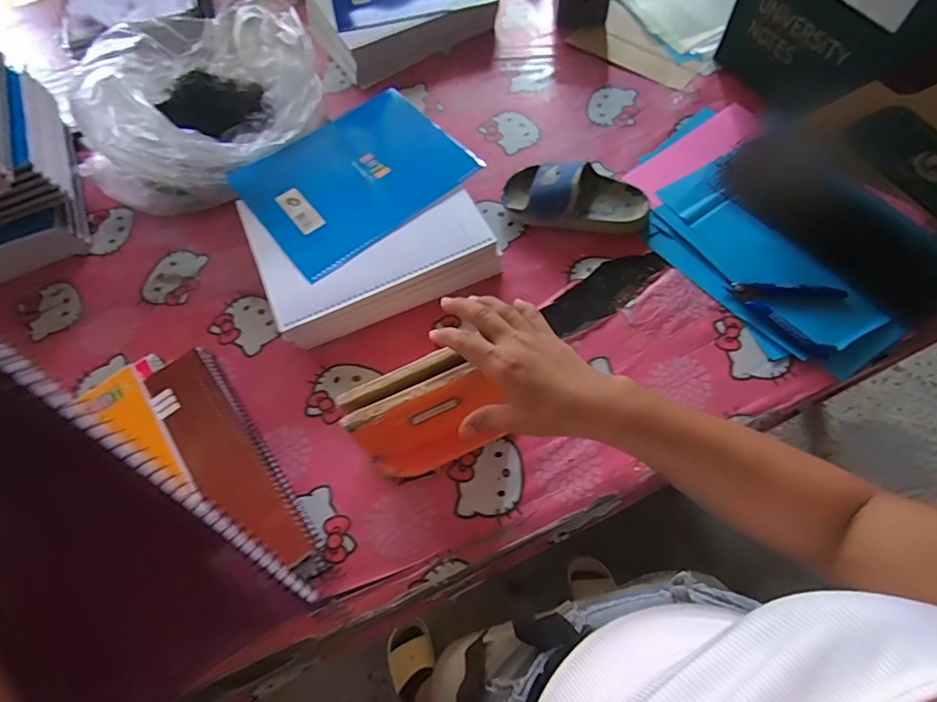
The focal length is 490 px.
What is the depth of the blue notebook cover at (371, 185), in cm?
60.2
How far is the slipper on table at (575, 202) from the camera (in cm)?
59.9
